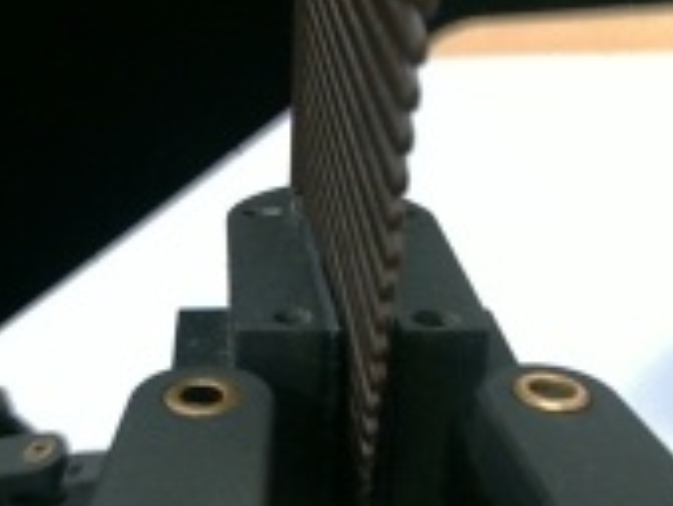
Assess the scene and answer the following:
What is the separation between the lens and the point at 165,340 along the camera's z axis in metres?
0.412

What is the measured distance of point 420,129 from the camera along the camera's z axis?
0.506 meters

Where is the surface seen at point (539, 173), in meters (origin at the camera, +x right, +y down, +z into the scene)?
(0.094, -0.037, 0.419)

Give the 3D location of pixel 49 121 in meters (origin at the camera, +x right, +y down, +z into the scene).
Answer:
(-0.396, -0.181, 1.168)

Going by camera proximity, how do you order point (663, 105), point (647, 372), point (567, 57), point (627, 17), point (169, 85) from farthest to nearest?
point (169, 85), point (627, 17), point (567, 57), point (663, 105), point (647, 372)

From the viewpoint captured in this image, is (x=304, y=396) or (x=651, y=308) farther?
(x=651, y=308)

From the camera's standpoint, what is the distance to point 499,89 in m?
0.512

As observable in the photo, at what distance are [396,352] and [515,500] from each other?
0.74 inches

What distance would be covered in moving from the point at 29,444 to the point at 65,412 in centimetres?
24.6

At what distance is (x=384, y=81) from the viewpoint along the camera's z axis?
6.9 centimetres

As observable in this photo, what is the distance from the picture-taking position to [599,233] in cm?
36.4

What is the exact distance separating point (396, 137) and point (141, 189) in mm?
1247

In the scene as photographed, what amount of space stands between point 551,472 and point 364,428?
0.019 meters

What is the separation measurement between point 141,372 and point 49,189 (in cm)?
85.7

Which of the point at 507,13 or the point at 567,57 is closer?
the point at 567,57

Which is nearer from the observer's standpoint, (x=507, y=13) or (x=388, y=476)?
(x=388, y=476)

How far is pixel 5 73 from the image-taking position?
1117 mm

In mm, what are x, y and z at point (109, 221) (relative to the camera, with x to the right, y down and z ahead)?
(-334, -46, 1248)

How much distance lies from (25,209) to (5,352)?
2.496 feet

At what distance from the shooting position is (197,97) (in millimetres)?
1312

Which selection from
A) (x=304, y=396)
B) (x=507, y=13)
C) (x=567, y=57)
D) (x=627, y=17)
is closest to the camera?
(x=304, y=396)

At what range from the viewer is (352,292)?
84 mm

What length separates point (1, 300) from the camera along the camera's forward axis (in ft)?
3.821
